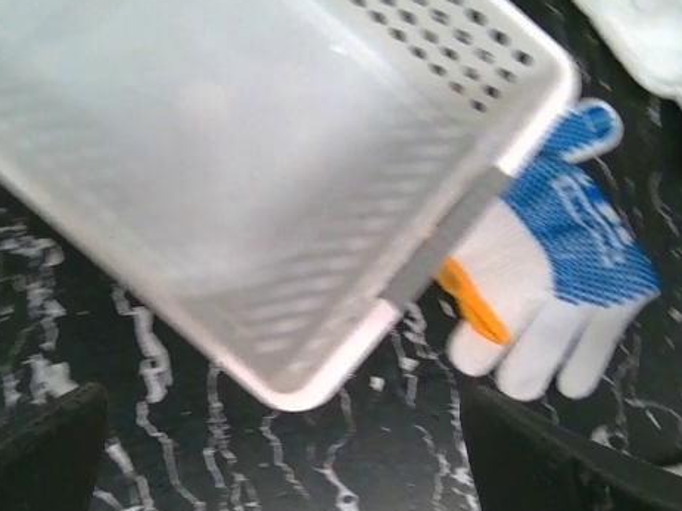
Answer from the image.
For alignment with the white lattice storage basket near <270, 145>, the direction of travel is left.
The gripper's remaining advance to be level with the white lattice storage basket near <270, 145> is 20.7 cm.
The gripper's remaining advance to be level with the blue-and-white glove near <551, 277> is 14.3 cm.
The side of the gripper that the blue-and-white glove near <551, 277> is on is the right.
